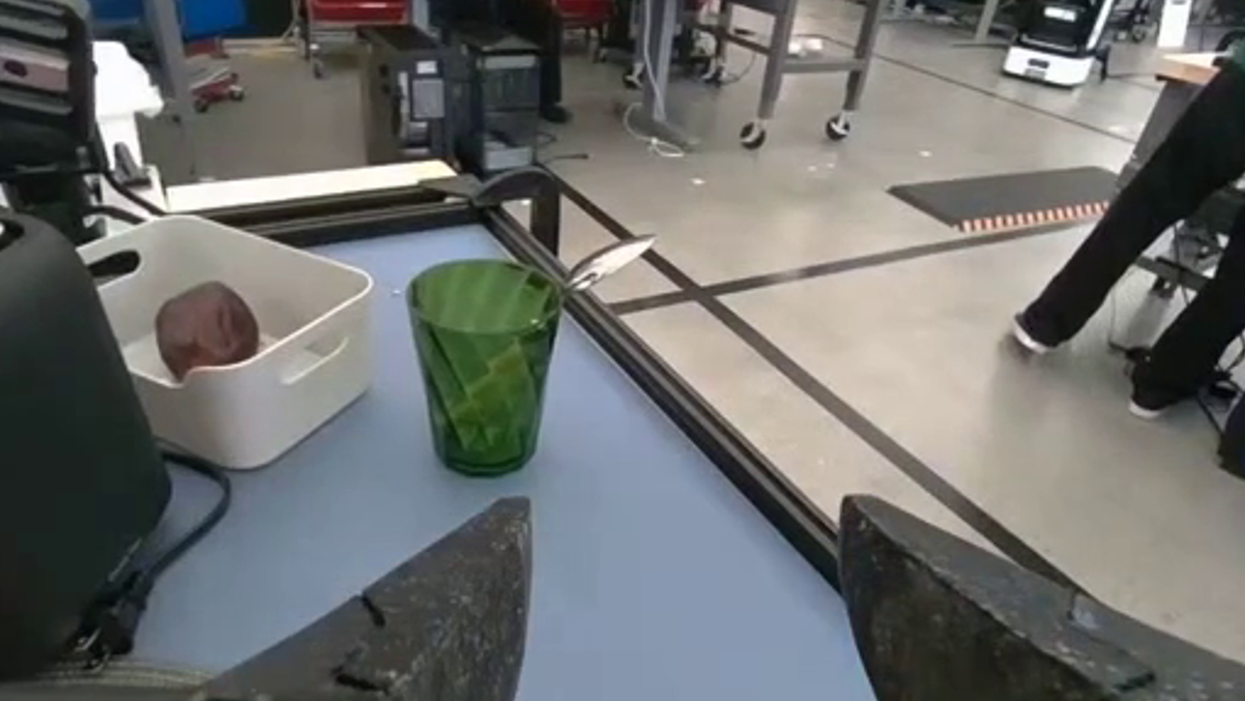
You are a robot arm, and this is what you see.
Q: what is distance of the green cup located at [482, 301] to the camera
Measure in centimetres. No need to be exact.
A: 48
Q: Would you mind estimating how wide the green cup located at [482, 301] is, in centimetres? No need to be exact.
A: 7
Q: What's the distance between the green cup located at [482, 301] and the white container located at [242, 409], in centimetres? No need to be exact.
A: 15
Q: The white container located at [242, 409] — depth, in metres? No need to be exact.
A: 0.44
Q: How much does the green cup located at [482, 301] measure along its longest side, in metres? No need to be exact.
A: 0.13
